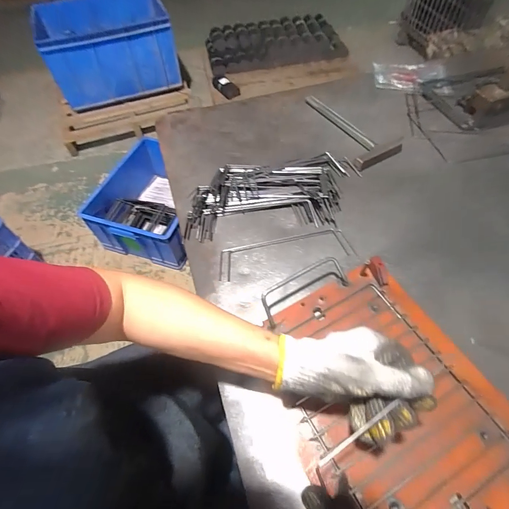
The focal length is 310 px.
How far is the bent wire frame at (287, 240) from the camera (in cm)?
52.0
